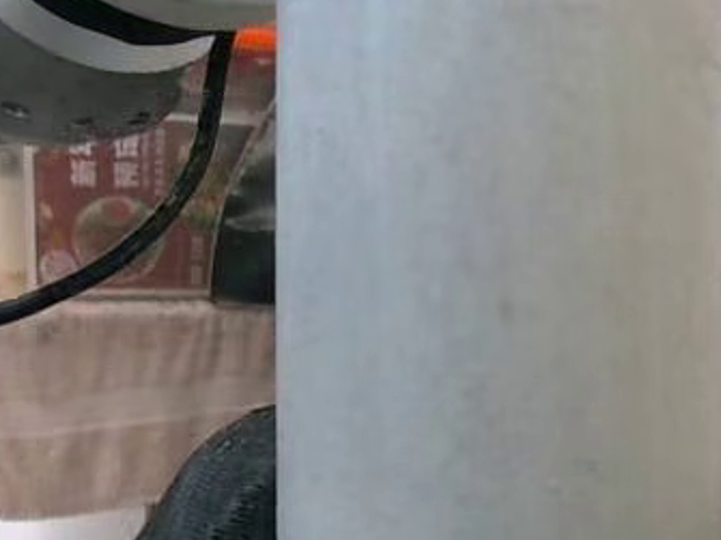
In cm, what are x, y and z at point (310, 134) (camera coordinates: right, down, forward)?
(-0.4, -1.0, 6.4)

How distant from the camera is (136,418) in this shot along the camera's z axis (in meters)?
0.877

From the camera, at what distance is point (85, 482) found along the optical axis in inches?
34.42

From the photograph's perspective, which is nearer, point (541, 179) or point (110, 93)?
point (541, 179)

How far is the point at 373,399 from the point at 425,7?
26 mm

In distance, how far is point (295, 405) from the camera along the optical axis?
6.5cm

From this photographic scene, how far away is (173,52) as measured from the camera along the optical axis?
0.589 feet

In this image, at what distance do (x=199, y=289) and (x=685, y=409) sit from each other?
0.840 metres

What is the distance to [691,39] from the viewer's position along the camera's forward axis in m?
0.061

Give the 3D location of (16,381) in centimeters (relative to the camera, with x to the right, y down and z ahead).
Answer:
(-33.2, 10.9, 84.8)

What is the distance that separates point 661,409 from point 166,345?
84.5 centimetres

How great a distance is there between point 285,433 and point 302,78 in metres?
0.027

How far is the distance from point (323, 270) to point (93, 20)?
120 mm

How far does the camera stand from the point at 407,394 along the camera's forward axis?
0.058 meters

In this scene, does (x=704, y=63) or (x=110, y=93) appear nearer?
(x=704, y=63)

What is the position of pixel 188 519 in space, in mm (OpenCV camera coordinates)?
(-14, 20, 69)

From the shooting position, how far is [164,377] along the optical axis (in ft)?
2.878

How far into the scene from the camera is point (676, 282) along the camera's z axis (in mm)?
59

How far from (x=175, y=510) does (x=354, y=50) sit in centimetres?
3.9

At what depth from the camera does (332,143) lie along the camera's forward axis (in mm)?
62

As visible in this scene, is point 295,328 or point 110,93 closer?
point 295,328
